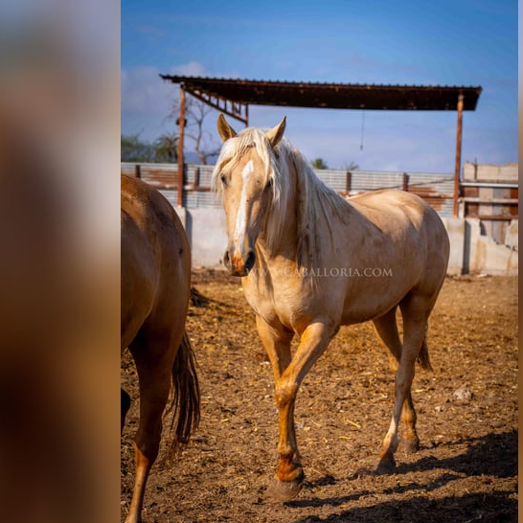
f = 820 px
Query: the depth at the palomino horse seen at (325, 273)? A rough figure will do.
Result: 4.9m
